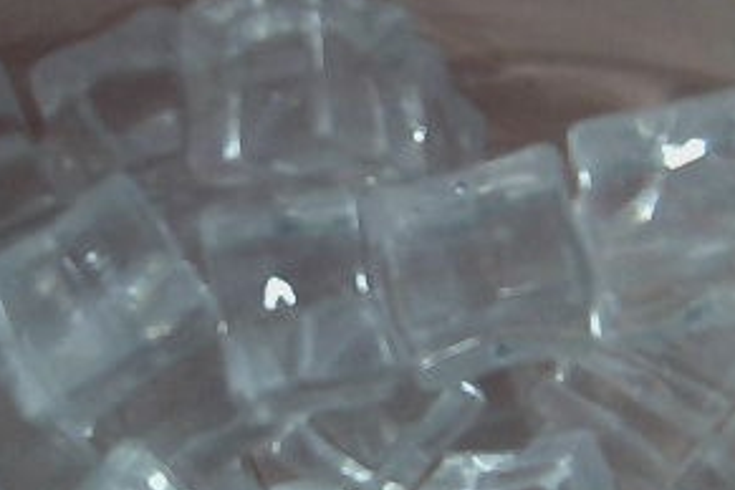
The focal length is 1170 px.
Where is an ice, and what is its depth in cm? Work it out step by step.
Location: (478, 256)
Edge pixels: (383, 292), (577, 243)
Apparent size = sqrt((577 - 383)^2 + (292 - 243)^2) = 200 px
Physical size ≈ 2.3 cm
Depth = focal length * physical size / apparent size = 1170 * 2.3 / 200 = 13.5 cm
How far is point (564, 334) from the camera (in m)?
0.142
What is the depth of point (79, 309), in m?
0.140
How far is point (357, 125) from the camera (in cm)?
13.6
